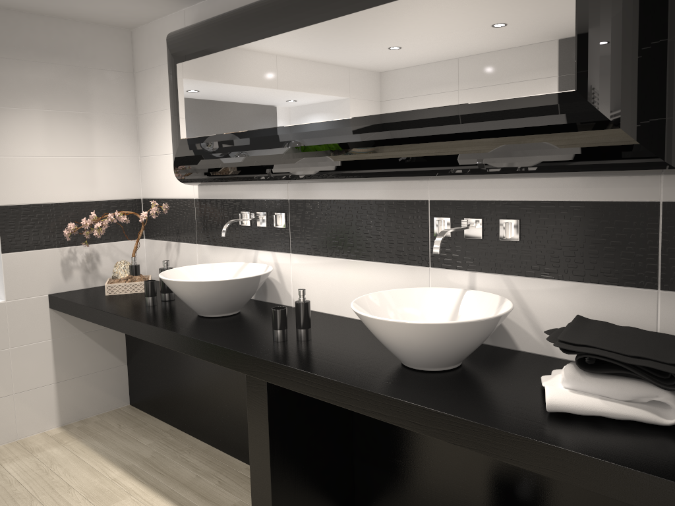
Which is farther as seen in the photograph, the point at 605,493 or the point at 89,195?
the point at 89,195

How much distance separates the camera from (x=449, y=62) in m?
1.97

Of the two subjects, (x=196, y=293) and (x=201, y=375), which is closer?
(x=196, y=293)

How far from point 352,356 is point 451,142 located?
852 mm

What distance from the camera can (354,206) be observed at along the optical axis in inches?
105

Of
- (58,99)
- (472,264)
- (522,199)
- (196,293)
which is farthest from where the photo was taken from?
(58,99)

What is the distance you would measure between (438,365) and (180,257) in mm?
2247

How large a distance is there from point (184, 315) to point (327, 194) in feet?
3.08

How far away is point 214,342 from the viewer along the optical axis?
7.87ft

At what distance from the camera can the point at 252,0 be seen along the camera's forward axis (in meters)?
3.02

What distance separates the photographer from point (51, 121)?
3.55 meters

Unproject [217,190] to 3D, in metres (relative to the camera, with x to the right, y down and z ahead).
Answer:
(-0.70, -0.25, 3.39)

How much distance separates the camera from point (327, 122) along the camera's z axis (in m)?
2.39

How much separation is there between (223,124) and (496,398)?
1.84 m

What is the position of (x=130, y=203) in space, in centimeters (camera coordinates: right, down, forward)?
(-140, -20, 394)

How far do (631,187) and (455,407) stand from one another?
897mm

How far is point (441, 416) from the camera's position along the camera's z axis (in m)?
1.63

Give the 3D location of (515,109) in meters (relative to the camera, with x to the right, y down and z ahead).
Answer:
(0.56, -0.39, 1.83)

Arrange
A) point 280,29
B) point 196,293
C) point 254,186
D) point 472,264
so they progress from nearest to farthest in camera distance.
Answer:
point 472,264
point 280,29
point 196,293
point 254,186

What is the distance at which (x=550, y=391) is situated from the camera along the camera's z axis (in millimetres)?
1596

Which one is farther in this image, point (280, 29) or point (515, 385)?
point (280, 29)

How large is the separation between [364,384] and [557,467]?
2.12 ft

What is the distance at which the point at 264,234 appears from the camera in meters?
3.13
